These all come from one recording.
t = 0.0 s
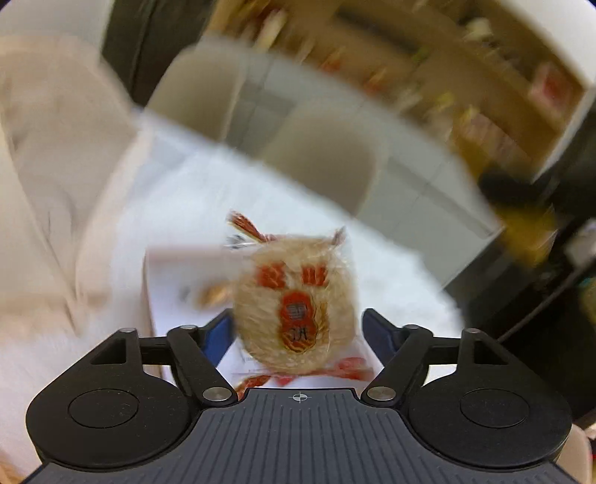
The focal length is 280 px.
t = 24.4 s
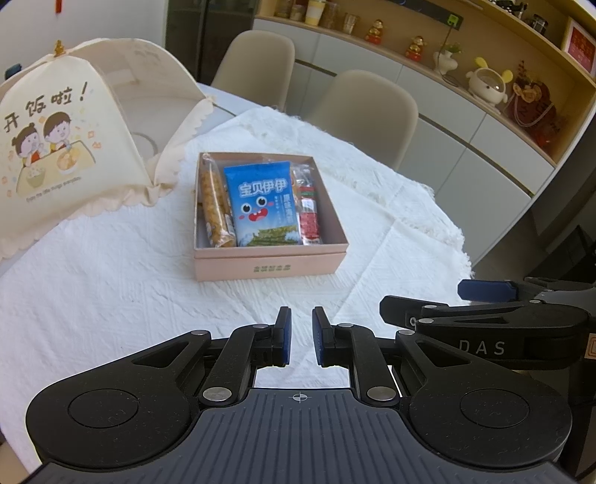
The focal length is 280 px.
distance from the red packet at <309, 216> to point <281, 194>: 7 cm
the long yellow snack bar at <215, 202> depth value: 37 cm
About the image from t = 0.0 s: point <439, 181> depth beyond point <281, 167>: 16 cm
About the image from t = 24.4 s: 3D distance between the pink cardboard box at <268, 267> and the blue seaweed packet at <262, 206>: 8 cm
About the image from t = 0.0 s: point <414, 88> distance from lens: 107 cm
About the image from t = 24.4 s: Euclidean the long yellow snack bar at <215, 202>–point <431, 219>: 44 cm
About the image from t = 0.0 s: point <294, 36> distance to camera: 109 cm
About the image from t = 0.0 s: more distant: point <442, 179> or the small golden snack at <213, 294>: Point <442, 179>
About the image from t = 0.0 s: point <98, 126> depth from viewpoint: 44 cm
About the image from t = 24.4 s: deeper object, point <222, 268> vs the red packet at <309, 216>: The red packet at <309, 216>
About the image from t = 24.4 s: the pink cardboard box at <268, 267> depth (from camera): 36 cm
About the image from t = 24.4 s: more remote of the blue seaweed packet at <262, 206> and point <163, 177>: Point <163, 177>
